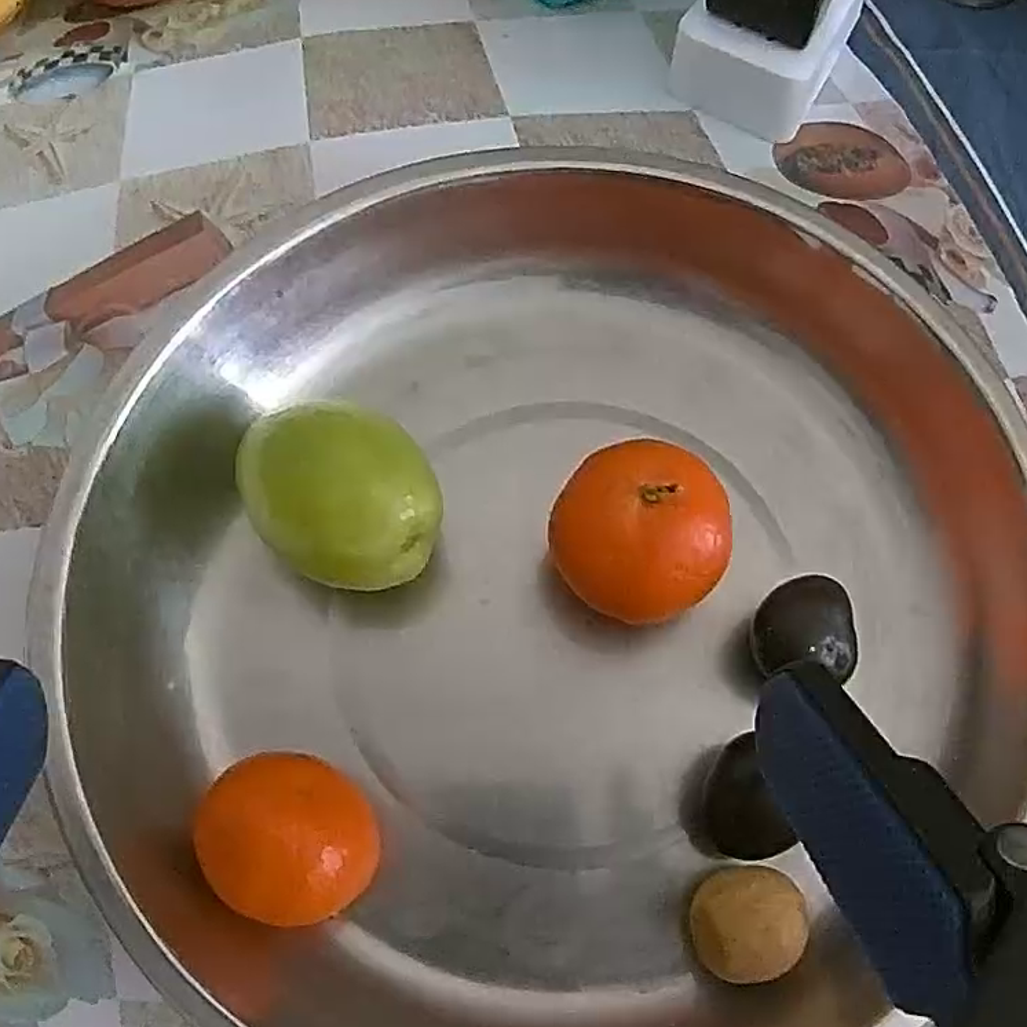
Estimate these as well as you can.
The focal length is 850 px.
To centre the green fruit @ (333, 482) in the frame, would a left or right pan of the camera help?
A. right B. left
B
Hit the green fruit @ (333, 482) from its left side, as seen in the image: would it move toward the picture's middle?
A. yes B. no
A
